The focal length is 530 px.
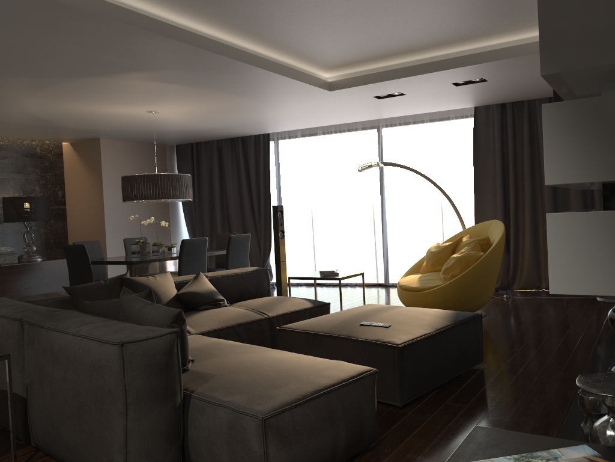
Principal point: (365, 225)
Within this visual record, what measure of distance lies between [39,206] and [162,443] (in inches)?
267

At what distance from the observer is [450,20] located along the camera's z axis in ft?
14.3

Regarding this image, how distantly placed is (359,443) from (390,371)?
2.15ft

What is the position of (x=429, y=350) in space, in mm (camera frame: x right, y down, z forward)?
(390, 760, 3225)

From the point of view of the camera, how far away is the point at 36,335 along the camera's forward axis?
2.60 meters

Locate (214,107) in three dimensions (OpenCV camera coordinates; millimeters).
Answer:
(-1820, -1419, 6376)

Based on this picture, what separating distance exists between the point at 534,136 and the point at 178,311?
18.7 feet

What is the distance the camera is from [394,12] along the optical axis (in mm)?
4119

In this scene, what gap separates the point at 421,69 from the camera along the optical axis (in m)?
5.29

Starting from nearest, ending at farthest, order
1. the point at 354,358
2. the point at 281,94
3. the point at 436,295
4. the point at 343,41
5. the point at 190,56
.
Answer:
the point at 354,358
the point at 190,56
the point at 343,41
the point at 436,295
the point at 281,94

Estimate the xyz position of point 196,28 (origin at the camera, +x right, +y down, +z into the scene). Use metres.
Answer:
(-1.36, -1.58, 4.25)

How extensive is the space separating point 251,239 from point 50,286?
9.92 ft

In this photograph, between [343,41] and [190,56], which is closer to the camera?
[190,56]

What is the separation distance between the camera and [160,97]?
5.73 metres

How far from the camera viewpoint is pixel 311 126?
26.1 feet

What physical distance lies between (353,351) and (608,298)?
1529 millimetres

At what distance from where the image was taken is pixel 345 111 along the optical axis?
6983 millimetres

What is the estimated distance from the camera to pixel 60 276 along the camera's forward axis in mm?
7766

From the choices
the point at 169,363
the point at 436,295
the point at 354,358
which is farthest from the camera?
the point at 436,295

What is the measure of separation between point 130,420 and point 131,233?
711cm

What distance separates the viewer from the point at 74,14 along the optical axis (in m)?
3.39

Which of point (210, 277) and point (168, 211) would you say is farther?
point (168, 211)
